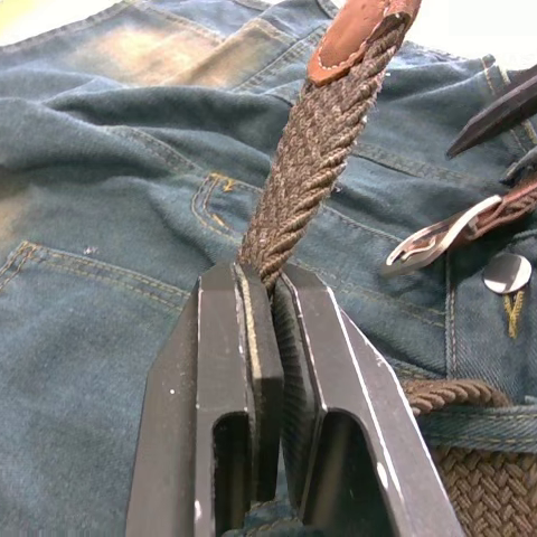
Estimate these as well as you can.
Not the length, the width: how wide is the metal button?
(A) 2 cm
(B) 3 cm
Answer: A
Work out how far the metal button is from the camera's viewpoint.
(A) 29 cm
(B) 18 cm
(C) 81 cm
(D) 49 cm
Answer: B
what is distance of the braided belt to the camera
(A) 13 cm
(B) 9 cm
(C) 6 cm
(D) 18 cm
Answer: B
